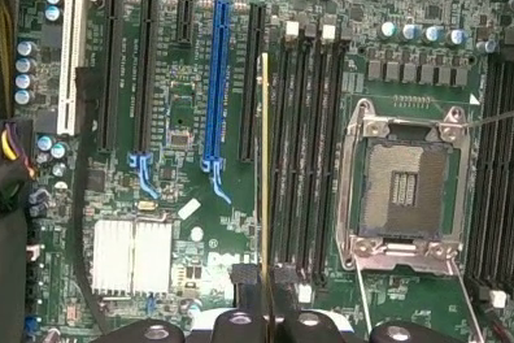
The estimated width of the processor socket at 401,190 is 0.078 m.
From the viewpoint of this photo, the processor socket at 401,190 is 0.303 m away.
